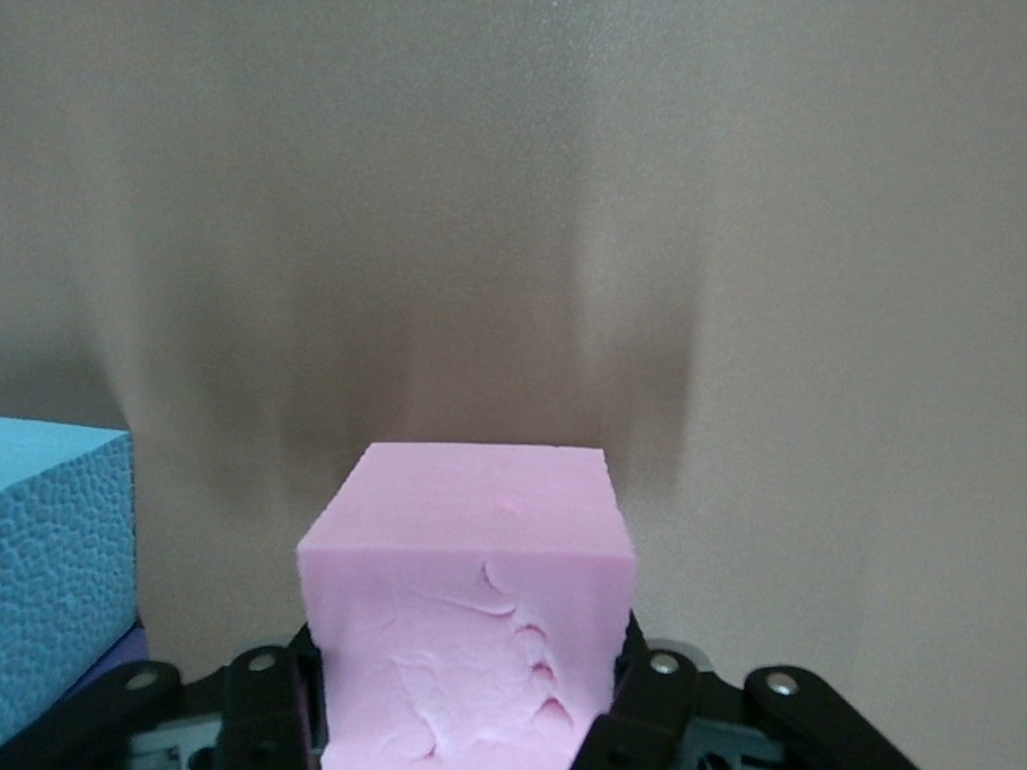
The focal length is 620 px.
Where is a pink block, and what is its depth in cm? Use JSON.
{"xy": [469, 568], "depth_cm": 11.0}
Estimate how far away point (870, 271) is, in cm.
16.1
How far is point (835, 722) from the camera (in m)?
0.096
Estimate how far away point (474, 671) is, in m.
0.116
